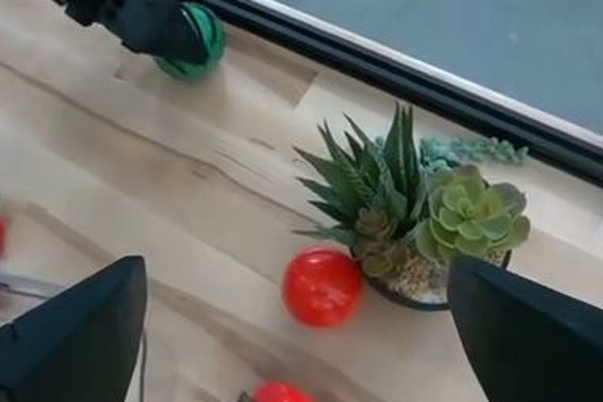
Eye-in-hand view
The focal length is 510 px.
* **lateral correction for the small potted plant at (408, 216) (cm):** right: 7.4
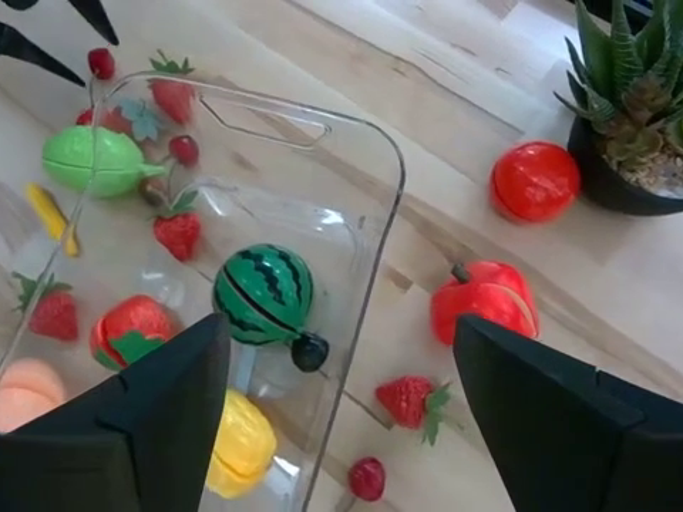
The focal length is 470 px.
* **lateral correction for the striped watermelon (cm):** left: 3.7
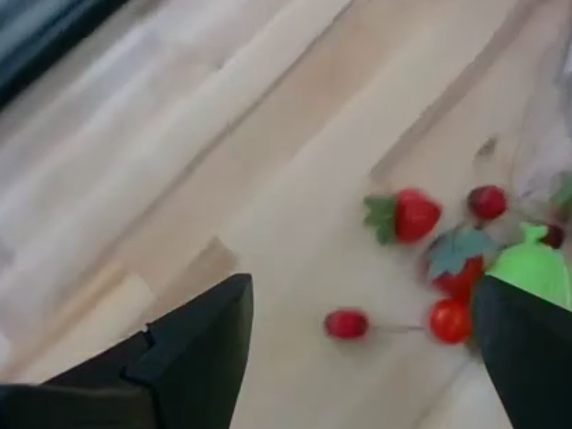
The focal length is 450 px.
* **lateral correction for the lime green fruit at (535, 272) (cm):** right: 10.2
